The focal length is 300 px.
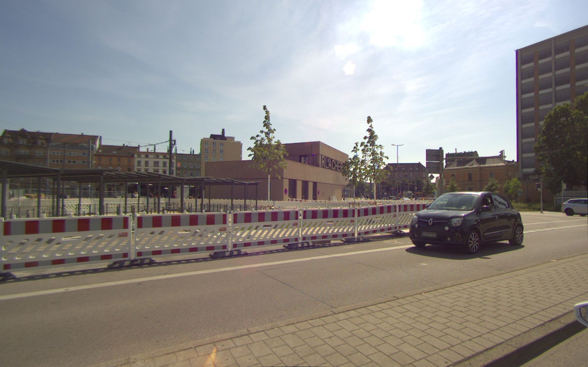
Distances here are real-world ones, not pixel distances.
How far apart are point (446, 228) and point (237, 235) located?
6.47 meters

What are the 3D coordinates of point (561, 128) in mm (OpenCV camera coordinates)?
(40928, -8455, 46451)

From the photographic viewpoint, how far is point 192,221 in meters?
7.22

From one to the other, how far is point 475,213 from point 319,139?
93.8ft

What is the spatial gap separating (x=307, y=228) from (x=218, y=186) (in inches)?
765

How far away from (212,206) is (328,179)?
17.5 meters

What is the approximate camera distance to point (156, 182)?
14.6 m

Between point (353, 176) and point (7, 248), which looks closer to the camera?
point (7, 248)

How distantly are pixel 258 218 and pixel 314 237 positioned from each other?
2.05 m

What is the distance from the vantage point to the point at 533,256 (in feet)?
22.3

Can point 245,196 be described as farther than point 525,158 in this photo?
No

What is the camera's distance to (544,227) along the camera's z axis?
12.6m

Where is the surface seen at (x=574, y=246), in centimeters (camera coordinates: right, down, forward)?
(738, 154, 800)

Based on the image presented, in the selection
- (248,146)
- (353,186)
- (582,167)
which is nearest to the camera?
(248,146)

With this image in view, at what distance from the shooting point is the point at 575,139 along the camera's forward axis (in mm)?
45593

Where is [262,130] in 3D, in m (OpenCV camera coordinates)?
(-1.72, -2.70, 15.32)

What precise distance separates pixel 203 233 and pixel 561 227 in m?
14.4

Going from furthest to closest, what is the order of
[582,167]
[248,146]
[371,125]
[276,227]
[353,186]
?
[582,167] → [353,186] → [371,125] → [248,146] → [276,227]

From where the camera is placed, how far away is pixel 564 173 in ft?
156

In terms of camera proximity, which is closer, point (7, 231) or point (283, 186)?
point (7, 231)

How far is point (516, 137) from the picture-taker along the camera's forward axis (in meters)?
76.7

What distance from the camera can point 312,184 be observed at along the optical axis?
34.6 m

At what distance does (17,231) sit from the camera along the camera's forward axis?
5.63 m
